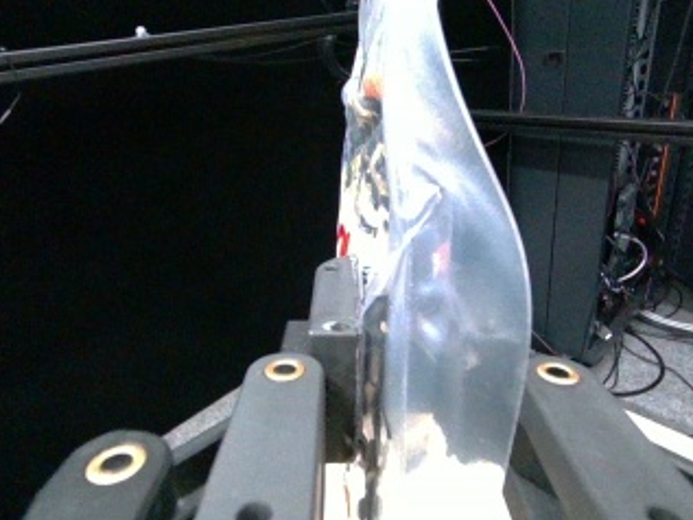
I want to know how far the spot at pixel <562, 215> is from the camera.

Roughly 1222 mm.

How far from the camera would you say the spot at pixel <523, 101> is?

Roughly 1195 mm.

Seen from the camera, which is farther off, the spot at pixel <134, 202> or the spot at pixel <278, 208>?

The spot at pixel <278, 208>.

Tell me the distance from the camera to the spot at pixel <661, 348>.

Roughly 1400 mm.

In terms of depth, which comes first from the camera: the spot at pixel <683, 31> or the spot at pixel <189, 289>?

The spot at pixel <189, 289>.

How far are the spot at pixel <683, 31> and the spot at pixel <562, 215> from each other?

Roughly 630 mm.

